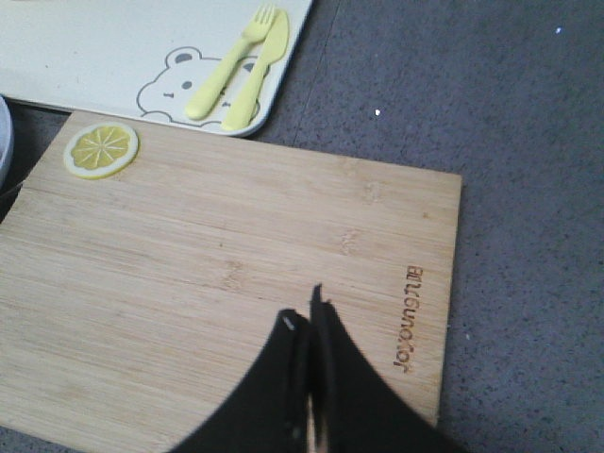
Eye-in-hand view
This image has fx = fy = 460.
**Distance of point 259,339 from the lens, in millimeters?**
289mm

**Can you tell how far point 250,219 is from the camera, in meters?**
0.337m

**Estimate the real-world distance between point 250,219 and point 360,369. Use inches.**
10.2in

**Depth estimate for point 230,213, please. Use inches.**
13.4in

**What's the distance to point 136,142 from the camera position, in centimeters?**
37.8cm

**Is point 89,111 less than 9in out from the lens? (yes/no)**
No

